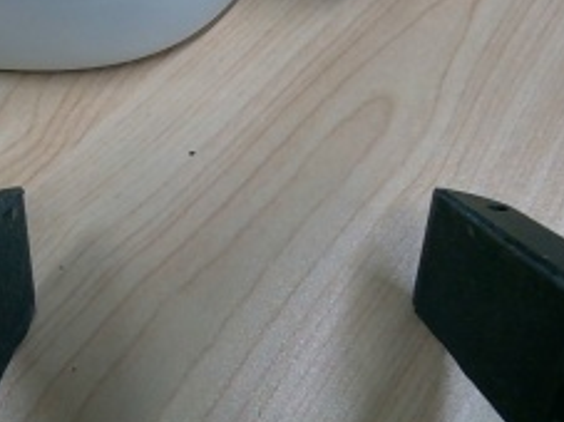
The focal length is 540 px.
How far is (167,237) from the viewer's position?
0.108m

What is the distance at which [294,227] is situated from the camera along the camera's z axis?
4.50 inches

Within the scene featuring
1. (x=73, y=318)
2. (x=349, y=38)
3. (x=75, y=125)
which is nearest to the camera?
(x=73, y=318)

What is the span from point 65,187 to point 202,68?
1.75 inches

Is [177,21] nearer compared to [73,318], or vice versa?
[73,318]

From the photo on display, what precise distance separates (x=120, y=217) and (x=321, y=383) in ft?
0.169

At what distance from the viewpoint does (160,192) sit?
11.3 centimetres

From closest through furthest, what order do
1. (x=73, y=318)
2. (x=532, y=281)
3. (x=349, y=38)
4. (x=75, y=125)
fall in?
1. (x=532, y=281)
2. (x=73, y=318)
3. (x=75, y=125)
4. (x=349, y=38)

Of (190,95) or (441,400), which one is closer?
(441,400)

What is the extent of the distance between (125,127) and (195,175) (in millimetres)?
20

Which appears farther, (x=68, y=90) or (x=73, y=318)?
(x=68, y=90)

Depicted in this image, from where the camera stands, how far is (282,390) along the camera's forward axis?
98 millimetres

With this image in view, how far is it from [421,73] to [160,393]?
97 mm

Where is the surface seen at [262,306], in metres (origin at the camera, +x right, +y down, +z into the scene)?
(-0.004, 0.019, 0.105)

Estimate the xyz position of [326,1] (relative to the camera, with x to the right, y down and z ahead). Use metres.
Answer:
(0.011, -0.054, 0.146)

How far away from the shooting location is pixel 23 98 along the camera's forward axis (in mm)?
118

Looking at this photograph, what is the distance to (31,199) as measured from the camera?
4.22 inches

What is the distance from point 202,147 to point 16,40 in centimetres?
4.7

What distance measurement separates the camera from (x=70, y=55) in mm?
116

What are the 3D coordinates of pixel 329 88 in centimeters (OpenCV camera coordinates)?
(1.0, -2.9, 13.3)

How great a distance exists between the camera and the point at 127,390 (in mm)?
93

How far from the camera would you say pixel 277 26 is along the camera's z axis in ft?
0.459
